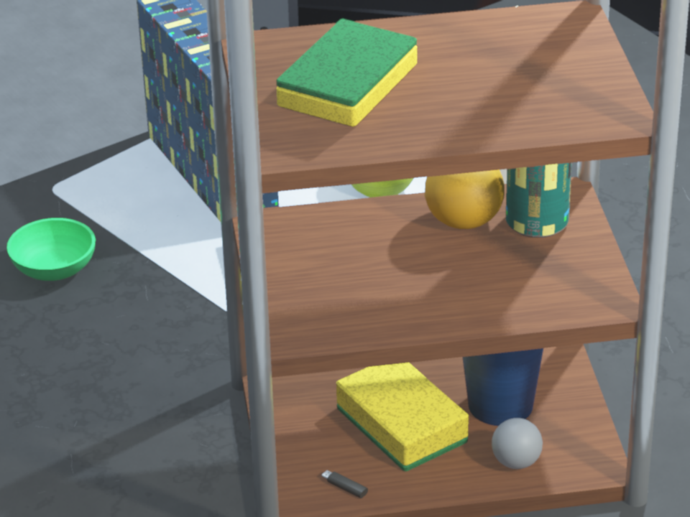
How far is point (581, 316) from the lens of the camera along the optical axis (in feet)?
5.626

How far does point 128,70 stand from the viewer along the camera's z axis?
12.587 ft

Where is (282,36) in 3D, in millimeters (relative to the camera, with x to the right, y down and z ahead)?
(-51, -179, 1734)

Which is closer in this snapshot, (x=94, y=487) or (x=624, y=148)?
(x=624, y=148)

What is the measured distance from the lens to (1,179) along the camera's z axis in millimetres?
3562

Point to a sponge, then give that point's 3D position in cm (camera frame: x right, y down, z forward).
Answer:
(346, 72), at (0.1, -14.2, 164.1)

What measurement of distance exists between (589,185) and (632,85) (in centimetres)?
21.3

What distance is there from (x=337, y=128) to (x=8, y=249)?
1.857 feet

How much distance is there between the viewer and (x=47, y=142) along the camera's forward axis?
143.73 inches

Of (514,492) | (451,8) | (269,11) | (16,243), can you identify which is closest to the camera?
(514,492)

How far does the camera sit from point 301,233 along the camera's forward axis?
1.815 metres

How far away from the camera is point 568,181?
1.781 m

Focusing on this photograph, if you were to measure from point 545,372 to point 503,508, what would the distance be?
0.174 m

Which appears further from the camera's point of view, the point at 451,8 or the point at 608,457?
the point at 451,8

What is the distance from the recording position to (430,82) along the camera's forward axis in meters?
1.672

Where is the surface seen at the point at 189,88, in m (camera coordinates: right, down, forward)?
(-0.153, -0.167, 2.124)

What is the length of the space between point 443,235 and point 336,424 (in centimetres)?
20.2

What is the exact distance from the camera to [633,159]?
2.237 metres
